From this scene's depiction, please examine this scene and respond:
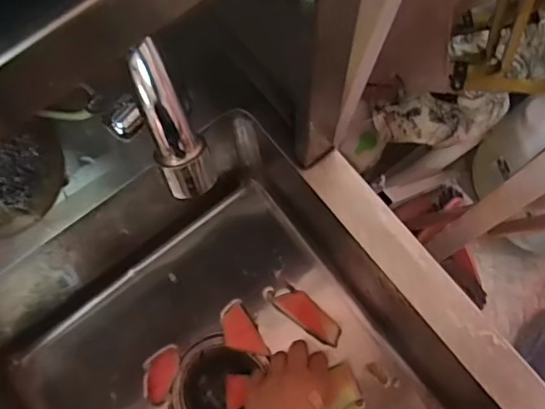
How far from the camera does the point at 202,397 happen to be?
23.51 inches

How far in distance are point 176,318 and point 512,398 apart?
34.9cm

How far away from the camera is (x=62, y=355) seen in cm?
60.5

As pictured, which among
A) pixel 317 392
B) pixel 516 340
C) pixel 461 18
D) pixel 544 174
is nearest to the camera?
pixel 544 174

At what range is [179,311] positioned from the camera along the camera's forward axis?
0.611 meters

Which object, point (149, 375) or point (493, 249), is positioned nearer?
point (149, 375)

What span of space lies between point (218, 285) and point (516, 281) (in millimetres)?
827

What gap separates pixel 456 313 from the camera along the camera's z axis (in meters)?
0.428

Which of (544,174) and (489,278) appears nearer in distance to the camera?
(544,174)

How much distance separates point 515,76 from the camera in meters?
0.921

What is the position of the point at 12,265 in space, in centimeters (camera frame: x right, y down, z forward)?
(-21.6, 5.1, 46.3)

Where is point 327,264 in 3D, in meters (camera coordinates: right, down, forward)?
(0.061, 0.066, 0.608)

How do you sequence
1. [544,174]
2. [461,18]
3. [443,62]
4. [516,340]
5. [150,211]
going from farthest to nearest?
[516,340]
[461,18]
[443,62]
[150,211]
[544,174]

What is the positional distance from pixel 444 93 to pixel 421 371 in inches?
19.30

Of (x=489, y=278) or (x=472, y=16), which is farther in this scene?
(x=489, y=278)

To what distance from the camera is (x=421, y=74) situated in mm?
849

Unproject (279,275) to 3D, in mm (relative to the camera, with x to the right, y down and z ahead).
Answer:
(8, 80, 624)

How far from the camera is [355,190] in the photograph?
45.9cm

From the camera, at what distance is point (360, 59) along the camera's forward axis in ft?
1.554

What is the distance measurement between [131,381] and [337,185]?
31.9 cm

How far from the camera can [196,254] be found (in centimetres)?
62.4

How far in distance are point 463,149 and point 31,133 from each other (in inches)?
38.65

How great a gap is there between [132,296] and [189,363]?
96 millimetres
